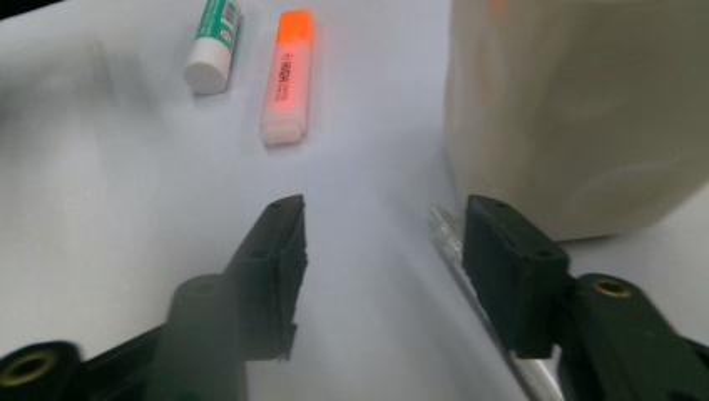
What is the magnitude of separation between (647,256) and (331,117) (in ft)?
0.532

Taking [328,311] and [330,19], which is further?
[330,19]

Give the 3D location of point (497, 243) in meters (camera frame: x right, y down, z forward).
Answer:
(0.032, 0.010, 0.081)

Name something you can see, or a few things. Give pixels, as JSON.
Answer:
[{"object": "clear pen", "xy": [455, 251]}]

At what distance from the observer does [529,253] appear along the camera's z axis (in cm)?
7.1

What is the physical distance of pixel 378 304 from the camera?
14.7 centimetres

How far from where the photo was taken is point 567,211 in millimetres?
124

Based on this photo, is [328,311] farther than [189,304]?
Yes

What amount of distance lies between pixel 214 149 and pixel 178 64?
0.334 ft

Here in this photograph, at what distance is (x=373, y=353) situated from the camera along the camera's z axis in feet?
0.449

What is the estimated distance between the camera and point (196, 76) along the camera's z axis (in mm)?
226

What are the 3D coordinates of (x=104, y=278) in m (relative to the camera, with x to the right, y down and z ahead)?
(-0.119, 0.037, 0.172)

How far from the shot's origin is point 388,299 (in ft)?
0.484

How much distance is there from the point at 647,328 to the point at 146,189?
0.217m

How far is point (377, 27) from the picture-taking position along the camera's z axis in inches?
10.08

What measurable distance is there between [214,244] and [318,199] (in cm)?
5.4

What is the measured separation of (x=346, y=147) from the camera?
196mm

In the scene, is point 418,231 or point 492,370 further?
point 418,231
